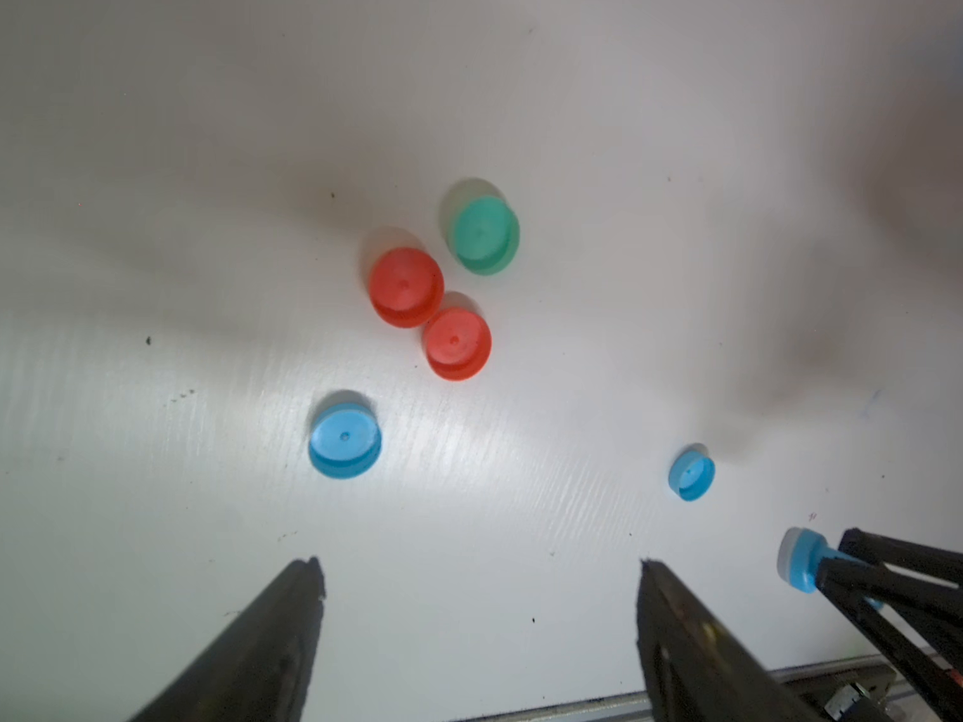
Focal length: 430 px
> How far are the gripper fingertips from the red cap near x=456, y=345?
8.7 centimetres.
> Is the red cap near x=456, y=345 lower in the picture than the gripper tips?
No.
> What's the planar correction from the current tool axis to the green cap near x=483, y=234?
Right by 0.2 centimetres and up by 5.1 centimetres.
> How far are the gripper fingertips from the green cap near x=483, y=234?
10.9 centimetres.
